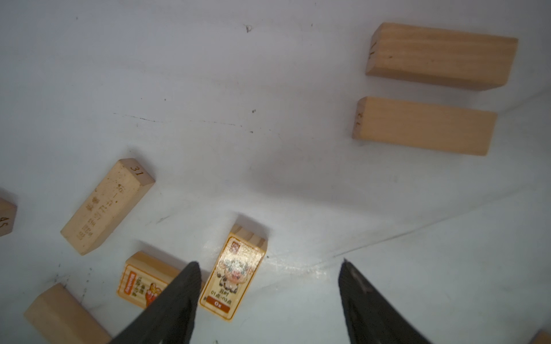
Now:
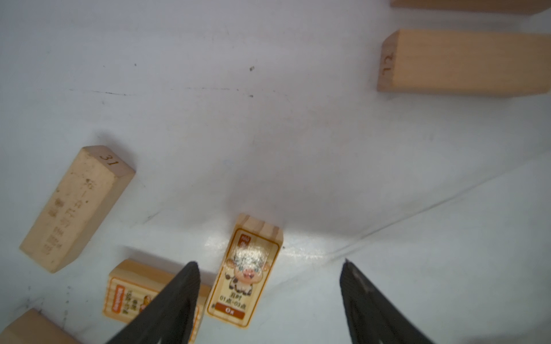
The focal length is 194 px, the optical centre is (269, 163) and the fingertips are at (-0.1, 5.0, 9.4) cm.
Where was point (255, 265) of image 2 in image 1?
[242, 268]
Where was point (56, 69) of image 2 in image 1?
[105, 97]
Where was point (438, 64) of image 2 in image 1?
[395, 125]
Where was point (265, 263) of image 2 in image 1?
[249, 267]
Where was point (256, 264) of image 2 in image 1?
[242, 267]
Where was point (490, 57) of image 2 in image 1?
[437, 124]
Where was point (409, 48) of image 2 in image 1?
[374, 110]
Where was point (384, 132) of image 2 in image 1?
[356, 171]
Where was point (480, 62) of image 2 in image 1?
[429, 127]
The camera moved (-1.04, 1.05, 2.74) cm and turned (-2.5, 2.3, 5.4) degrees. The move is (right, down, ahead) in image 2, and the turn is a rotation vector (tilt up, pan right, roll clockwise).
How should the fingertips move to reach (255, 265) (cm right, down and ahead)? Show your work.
Same point in image 1: (242, 268)
Lens distortion: small, but non-square pixels can throw off triangulation
Depth by eye ≈ 11.2 cm
Right of the camera ≈ -0.8 cm
Down from the camera ≈ 5.5 cm
Offset = (right, down, depth) - fingertips = (-0.8, 5.5, 11.2) - (-0.1, 5.0, 9.4) = (-0.7, 0.5, 1.8) cm
Between the fingers? maybe
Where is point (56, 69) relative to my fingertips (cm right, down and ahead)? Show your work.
Same point in image 1: (105, 97)
Lens distortion: small
Corrected for the turn = (105, 97) rotated by (2.5, -2.3, -5.4) degrees = (82, 102)
Parallax in y = 102 - 69 = 33 px
Pixels from centre = 102 - 163 = -61 px
Depth = (focal length · move down - pixels from centre · move ahead) / parallax = (194 · 1.05 - (-61) · 2.74) / 33 = (203.7 - (-167.14)) / 33 = 370.84 / 33 = 11.2 cm
Right of the camera ≈ -12.4 cm
Down from the camera ≈ -5.1 cm
Offset = (right, down, depth) - fingertips = (-12.4, -5.1, 11.2) - (-0.1, 5.0, 9.4) = (-12.3, -10.1, 1.8) cm
Between the fingers? no
